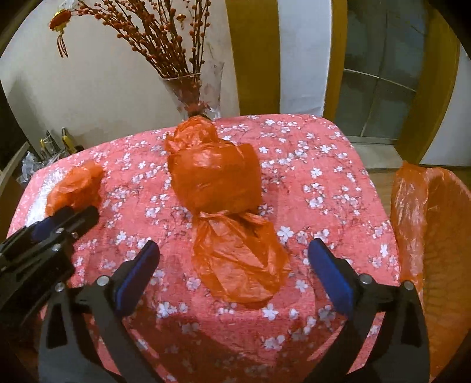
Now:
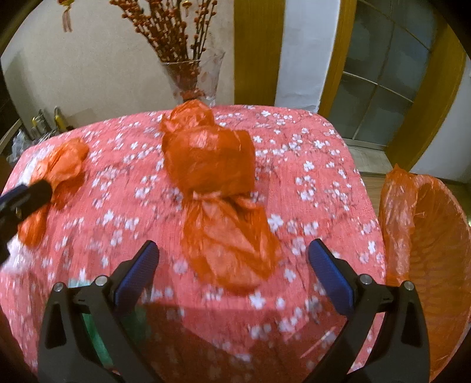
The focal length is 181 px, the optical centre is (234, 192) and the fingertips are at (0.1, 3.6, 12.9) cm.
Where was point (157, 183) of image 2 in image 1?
[167, 202]
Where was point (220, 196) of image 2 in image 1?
[227, 213]
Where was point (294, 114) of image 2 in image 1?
[298, 120]
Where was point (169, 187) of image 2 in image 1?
[179, 205]
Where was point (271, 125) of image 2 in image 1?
[276, 134]
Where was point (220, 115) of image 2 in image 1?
[224, 128]
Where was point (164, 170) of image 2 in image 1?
[172, 189]
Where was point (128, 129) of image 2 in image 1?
[135, 149]
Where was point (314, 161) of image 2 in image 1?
[321, 167]
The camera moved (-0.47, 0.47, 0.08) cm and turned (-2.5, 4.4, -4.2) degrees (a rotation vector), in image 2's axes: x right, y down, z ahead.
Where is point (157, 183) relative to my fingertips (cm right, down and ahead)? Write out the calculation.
Match in image 1: (167, 202)
Lens distortion: small
Corrected for the turn = (167, 202) rotated by (2.5, -4.4, 4.2) degrees = (150, 189)
Shift in x = 150 - 157 = -7 px, too small to triangulate
Estimated depth ~ 14.3 cm
Right of the camera ~ -6.5 cm
Down from the camera ~ -0.7 cm
From the fingertips = (right, down, depth) - fingertips = (-6.5, -0.7, 14.3) - (0.1, 3.6, 12.9) = (-6.6, -4.3, 1.4) cm
Is that point where the fingertips would close? no
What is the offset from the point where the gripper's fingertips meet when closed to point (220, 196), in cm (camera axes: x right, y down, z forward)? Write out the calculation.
Match in image 1: (227, 213)
Lens distortion: small
Corrected for the turn = (227, 213) rotated by (2.5, -4.4, 4.2) degrees = (212, 204)
Shift in x = 212 - 220 = -8 px, too small to triangulate
Estimated depth ~ 10.0 cm
Right of the camera = (x - centre x) * depth / focal length = (220 - 234) * 10.0 / 181 = -0.8 cm
Down from the camera = (y - centre y) * depth / focal length = (196 - 192) * 10.0 / 181 = 0.2 cm
From the fingertips = (right, down, depth) - fingertips = (-0.8, 0.2, 10.0) - (0.1, 3.6, 12.9) = (-0.9, -3.4, -2.9) cm
Is that point where the fingertips would close? no
